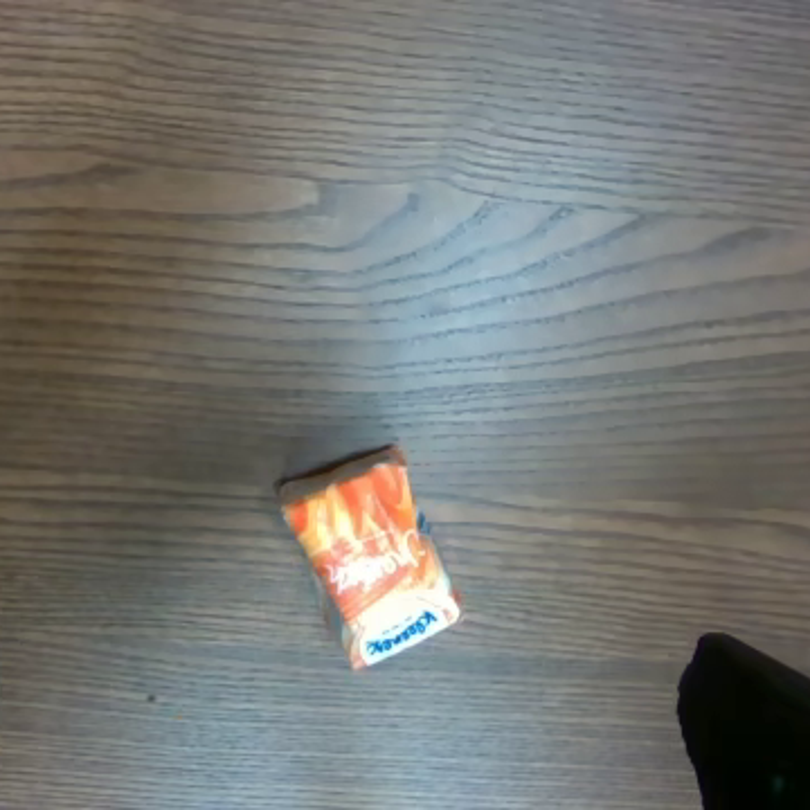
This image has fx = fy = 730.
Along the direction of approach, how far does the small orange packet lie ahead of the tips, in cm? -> 16.0 cm
